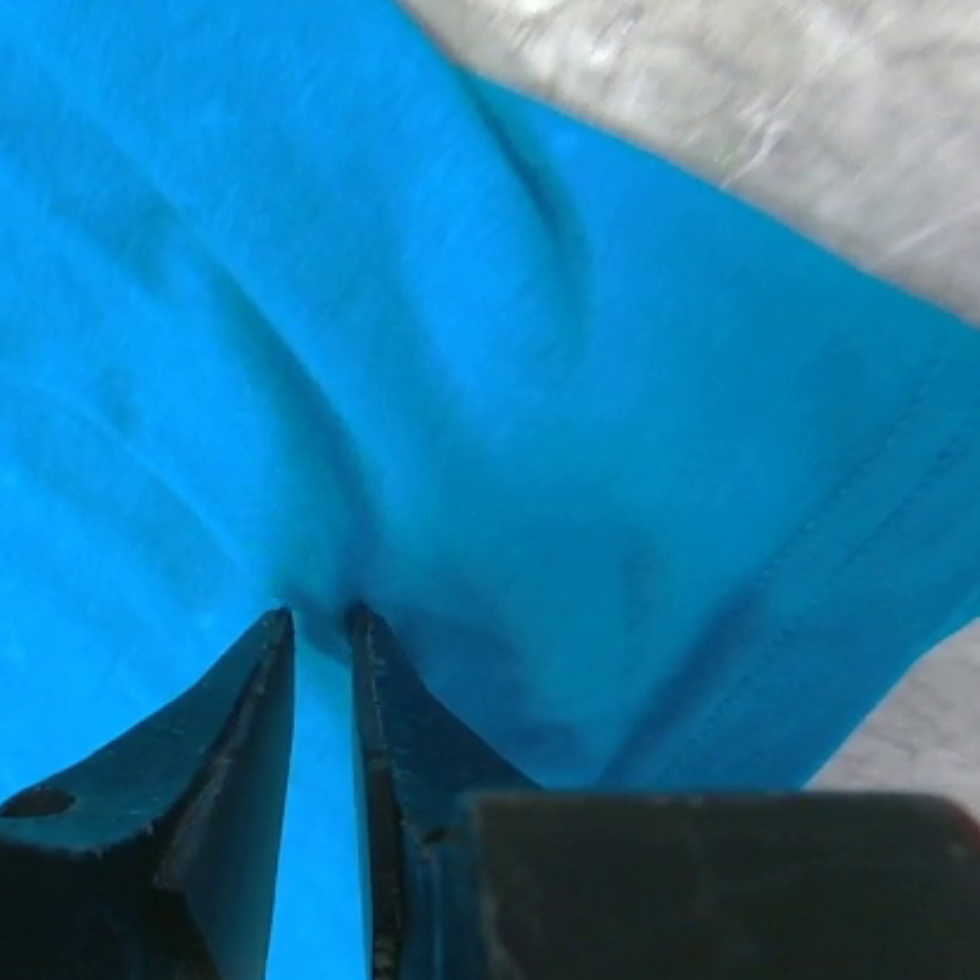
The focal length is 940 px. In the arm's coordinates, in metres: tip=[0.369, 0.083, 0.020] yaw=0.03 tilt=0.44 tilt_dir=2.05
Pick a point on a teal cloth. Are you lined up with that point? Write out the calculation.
Teal cloth: pixel (58, 314)
Going straight down, the gripper lands at: (324, 622)
Gap right in the picture ≈ -0.040 m
Gap up in the picture ≈ 0.049 m
Picture right, in the arm's axes = (cos(yaw), sin(yaw)) = (cos(0.03), sin(0.03)) = (1.000, 0.030)
Picture up, in the arm's axes = (-sin(yaw), cos(yaw)) = (-0.030, 1.000)
Move = gap right × picture right + gap up × picture up = -0.040 × (1.000, 0.030) + 0.049 × (-0.030, 1.000) = (-0.041, 0.048) m
Target = tip + move = (0.369, 0.083) + (-0.041, 0.048) = (0.328, 0.131) m
Length of the move = √((-0.041)² + 0.048²) = 0.063 m
Lined up (within 0.02 m)? 0.063 ≥ 0.02, so no
